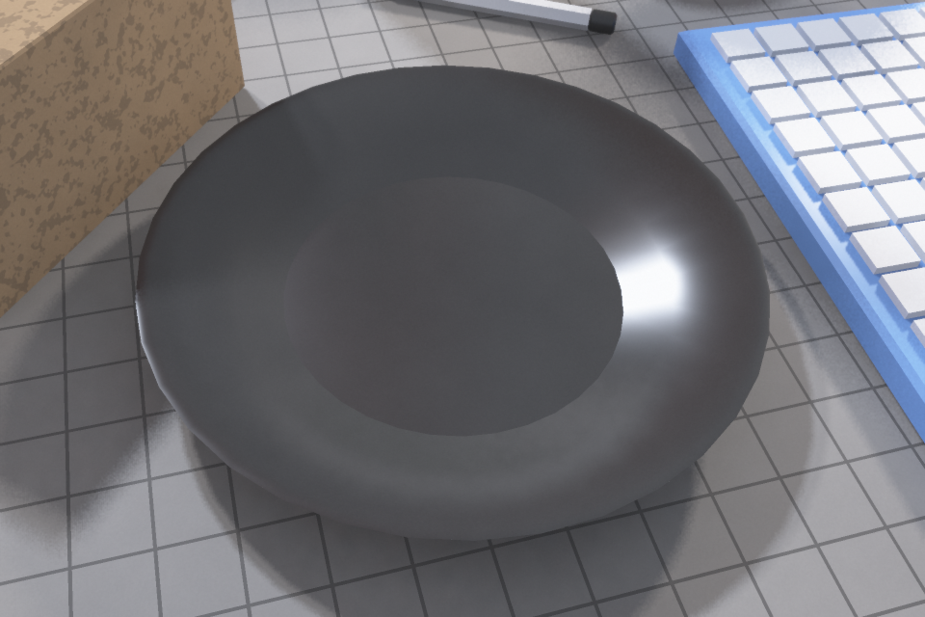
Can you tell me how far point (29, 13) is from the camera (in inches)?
11.15

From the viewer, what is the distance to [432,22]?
16.36 inches

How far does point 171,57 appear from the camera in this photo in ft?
1.092

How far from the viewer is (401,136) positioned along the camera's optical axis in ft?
1.150

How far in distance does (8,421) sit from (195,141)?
12.8cm

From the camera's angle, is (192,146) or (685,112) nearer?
(192,146)

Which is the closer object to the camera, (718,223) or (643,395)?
(643,395)

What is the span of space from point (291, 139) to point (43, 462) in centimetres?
13.5

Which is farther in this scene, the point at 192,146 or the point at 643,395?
the point at 192,146

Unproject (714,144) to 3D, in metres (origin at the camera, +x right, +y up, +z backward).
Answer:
(0.096, 0.063, -0.372)

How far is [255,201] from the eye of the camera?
32.4cm

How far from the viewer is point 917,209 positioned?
32.8cm

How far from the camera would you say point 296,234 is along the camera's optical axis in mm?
325

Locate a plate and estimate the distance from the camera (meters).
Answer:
[453,303], 0.310 meters

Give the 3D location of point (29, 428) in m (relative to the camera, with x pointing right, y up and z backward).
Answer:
(-0.124, -0.034, -0.279)

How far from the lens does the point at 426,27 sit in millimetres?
413

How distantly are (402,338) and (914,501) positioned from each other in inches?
6.12
